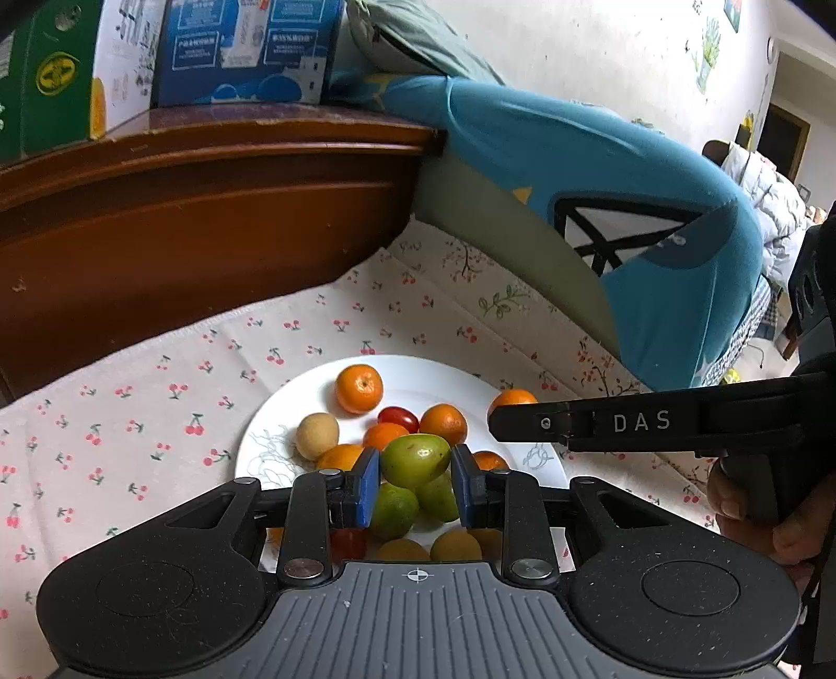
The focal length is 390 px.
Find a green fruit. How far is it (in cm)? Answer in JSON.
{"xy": [413, 460], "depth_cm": 14.4}
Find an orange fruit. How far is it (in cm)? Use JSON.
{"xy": [358, 387], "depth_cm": 25.0}
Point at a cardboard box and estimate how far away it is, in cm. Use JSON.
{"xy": [224, 50], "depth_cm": 33.2}
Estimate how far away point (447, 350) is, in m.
0.34
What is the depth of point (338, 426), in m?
0.23
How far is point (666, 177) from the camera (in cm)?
19.4
